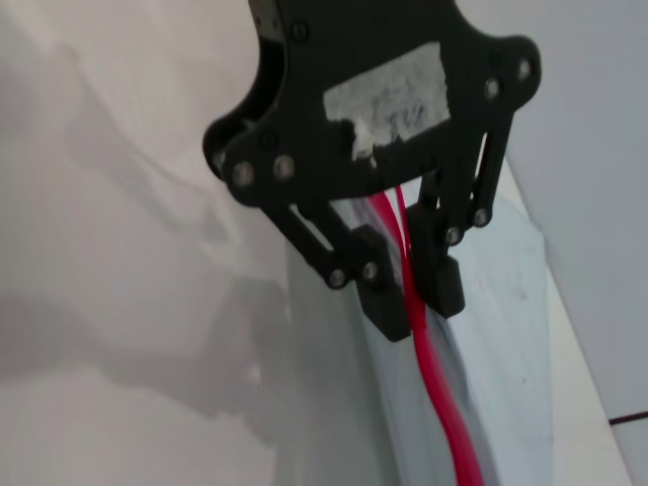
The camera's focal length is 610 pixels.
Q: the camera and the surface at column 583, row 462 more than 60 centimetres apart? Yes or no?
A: No.
